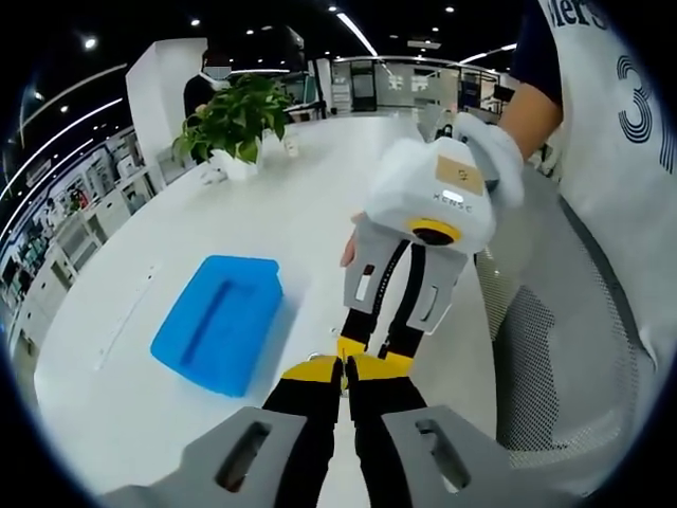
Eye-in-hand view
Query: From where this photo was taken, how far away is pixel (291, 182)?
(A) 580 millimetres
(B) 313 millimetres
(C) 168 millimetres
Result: A
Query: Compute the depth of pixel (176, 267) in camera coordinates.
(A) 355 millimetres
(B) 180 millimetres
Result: A
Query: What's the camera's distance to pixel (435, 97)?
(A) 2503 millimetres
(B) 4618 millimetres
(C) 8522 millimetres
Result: B
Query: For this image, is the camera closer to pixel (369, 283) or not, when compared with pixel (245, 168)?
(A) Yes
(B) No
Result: A
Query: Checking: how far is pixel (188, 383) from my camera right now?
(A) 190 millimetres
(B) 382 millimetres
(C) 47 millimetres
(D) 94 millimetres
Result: A
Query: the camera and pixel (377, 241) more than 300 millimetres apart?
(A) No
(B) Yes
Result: A
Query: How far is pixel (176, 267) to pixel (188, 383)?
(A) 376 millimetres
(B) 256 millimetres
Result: B
